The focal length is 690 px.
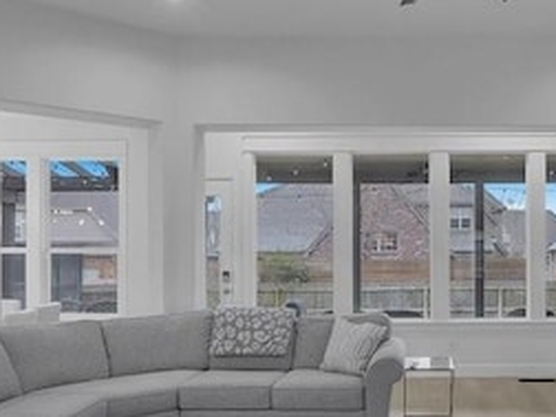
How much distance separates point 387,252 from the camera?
24.8ft

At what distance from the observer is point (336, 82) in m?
5.85

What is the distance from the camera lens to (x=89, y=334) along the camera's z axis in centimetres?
530

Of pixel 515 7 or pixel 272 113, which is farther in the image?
pixel 272 113

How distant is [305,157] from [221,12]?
267 cm

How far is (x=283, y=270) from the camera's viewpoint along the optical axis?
7810 millimetres

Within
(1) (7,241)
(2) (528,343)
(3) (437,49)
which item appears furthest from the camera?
(1) (7,241)

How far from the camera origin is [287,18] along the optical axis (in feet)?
17.8

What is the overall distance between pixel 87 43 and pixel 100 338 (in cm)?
224

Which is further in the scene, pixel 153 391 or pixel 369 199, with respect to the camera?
pixel 369 199

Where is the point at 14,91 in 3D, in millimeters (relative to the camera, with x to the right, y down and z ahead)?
(-1806, -811, 5460)

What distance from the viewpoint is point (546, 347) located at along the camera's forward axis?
693 centimetres

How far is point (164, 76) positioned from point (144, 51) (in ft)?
0.77

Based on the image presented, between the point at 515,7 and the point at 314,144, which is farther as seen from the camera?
the point at 314,144

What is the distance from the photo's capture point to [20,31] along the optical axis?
18.0ft

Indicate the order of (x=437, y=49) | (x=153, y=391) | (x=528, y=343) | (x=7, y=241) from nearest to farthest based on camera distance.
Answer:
(x=153, y=391)
(x=437, y=49)
(x=528, y=343)
(x=7, y=241)

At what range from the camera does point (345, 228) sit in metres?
7.59

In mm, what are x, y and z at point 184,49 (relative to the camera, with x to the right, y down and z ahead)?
(-727, -1309, 6152)

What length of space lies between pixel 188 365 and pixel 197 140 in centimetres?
193

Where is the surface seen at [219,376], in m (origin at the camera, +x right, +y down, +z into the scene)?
(-0.39, 1.20, 5.06)

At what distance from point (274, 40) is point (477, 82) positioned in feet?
5.65

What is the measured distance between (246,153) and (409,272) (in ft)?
7.24

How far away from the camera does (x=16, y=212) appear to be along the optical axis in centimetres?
839
